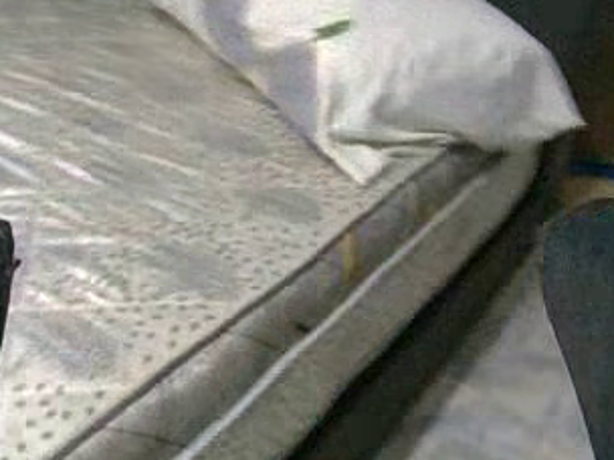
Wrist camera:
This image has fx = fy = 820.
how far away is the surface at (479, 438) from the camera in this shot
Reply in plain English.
1146 mm or so.
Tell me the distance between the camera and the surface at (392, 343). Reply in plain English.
It's 1039 mm away.
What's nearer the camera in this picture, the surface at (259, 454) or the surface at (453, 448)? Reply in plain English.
The surface at (259, 454), I think.
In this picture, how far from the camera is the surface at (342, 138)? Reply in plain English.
933 mm, roughly.
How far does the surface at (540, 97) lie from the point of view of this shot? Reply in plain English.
I'd say 1044 mm.
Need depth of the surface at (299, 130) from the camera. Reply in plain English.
Roughly 995 mm.
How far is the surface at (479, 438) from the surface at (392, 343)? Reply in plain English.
~214 mm
